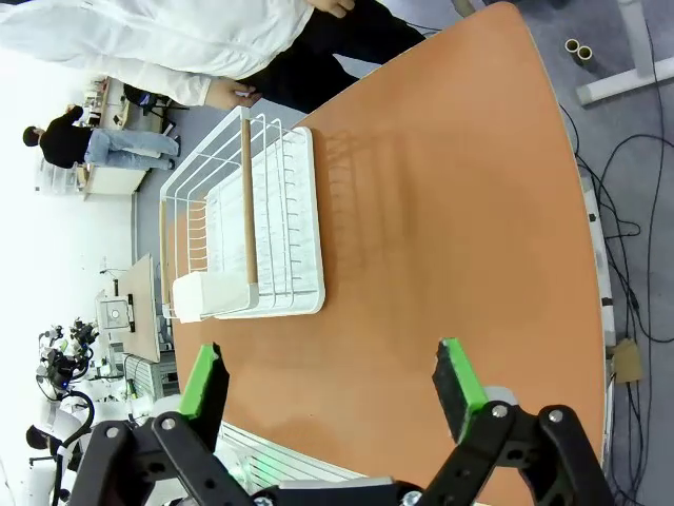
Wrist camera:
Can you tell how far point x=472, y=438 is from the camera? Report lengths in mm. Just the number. 85
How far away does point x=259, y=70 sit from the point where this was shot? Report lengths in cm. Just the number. 78
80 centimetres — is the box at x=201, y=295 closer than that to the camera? Yes.
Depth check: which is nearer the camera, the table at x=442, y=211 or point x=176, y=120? table at x=442, y=211
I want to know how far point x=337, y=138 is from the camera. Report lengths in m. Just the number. 0.58
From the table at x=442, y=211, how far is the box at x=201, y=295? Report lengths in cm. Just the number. 41
